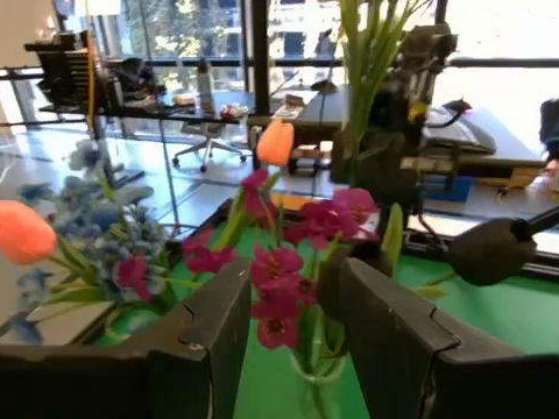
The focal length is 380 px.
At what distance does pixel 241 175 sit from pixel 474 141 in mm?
2591

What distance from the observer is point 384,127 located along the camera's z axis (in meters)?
0.423

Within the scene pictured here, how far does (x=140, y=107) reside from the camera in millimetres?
2301

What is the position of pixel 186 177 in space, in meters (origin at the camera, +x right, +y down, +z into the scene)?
(-0.866, -0.297, 3.478)

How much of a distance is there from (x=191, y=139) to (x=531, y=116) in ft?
10.145

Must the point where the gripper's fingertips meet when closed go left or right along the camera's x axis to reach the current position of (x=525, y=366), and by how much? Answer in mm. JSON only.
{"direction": "right", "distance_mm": 22}

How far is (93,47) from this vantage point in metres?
2.167

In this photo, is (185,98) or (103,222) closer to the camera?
(103,222)

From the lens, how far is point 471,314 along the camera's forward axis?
58.9cm

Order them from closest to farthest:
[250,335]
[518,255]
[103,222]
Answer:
[518,255]
[103,222]
[250,335]

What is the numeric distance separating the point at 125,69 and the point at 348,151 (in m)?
2.745

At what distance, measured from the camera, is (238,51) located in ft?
11.845

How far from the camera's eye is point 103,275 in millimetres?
289

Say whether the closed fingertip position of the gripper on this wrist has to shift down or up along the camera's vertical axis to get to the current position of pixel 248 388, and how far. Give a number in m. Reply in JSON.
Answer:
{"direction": "down", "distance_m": 0.206}

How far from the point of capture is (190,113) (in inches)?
87.42

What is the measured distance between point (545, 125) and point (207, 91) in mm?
2621

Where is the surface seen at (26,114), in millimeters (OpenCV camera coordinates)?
(-2897, -1085, 4147)

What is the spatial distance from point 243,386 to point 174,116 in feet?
6.419

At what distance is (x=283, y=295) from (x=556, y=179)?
3420mm

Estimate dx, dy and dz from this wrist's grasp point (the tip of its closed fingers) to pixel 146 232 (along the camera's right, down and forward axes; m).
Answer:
(-0.119, -0.001, 0.208)

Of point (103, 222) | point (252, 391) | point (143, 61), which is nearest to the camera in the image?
point (103, 222)

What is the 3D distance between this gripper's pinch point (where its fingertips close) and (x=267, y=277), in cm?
11.2

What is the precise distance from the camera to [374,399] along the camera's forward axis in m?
0.081

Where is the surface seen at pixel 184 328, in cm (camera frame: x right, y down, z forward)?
(-1.7, 2.1, 6.5)

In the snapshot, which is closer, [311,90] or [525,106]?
[311,90]

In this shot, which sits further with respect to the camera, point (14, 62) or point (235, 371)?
point (14, 62)

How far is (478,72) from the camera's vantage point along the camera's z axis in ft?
10.506
